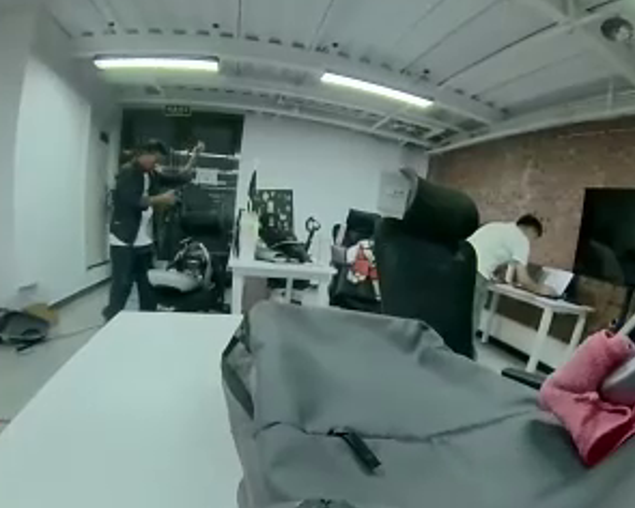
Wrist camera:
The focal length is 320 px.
Find a backpack and give the pixel. Write "null" for anything that's not in the picture. Answer: (x=420, y=420)
Give me the range from the camera to the spot at pixel (x=140, y=134). Answer: 4.75 m.
Let me check the distance from the spot at pixel (x=487, y=407) to the spot at pixel (x=336, y=414). Answer: 0.16 m.
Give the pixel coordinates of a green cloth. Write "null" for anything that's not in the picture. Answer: null
Point to any cloth, then give the depth in metres. Write "null" for anything that's not in the picture. Answer: (x=593, y=407), 0.17 m
